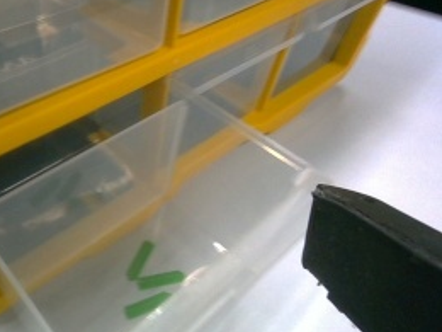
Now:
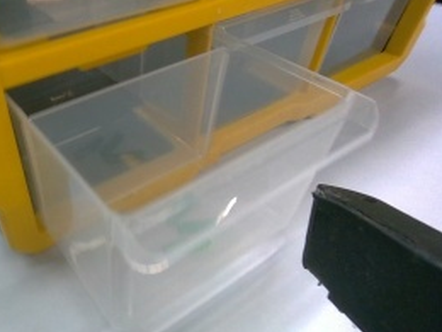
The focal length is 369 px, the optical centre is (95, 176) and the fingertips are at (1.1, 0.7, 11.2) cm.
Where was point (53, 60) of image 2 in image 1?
out of view
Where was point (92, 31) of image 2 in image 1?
[44, 101]
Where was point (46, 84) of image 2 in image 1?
out of view
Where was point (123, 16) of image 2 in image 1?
[76, 80]
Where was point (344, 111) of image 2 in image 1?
[298, 180]
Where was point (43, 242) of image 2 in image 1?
[1, 305]
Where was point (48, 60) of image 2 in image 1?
out of view
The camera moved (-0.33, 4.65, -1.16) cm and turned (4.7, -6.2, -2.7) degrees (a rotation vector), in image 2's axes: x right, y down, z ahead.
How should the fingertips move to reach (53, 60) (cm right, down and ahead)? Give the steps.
Match in image 1: out of view, so can't triangulate
Depth ≈ 15.5 cm
Right of the camera = (x - centre x) * depth / focal length = (53 - 95) * 15.5 / 369 = -1.8 cm
Down from the camera = (y - centre y) * depth / focal length = (60 - 176) * 15.5 / 369 = -4.9 cm
Offset = (right, down, depth) - fingertips = (-1.8, -4.9, 15.5) - (1.1, 0.7, 11.2) = (-2.9, -5.6, 4.3) cm
Between the fingers? no
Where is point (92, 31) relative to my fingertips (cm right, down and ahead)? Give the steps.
Match in image 1: (44, 101)
Lens distortion: small
Corrected for the turn = (44, 101) rotated by (-4.7, 6.2, 2.7) degrees = (87, 131)
Shift in y = 131 - 31 = 100 px
Pixels from centre = 131 - 176 = -45 px
Depth = (focal length * move down - pixels from centre * move ahead) / shift = (369 * 4.65 - (-45) * (-1.16)) / 100 = (1715.85 - 52.2) / 100 = 1663.65 / 100 = 16.6 cm
Right of the camera = (x - centre x) * depth / focal length = (92 - 95) * 16.6 / 369 = -0.1 cm
Down from the camera = (y - centre y) * depth / focal length = (31 - 176) * 16.6 / 369 = -6.5 cm
Offset = (right, down, depth) - fingertips = (-0.1, -6.5, 16.6) - (1.1, 0.7, 11.2) = (-1.2, -7.2, 5.4) cm
Between the fingers? no
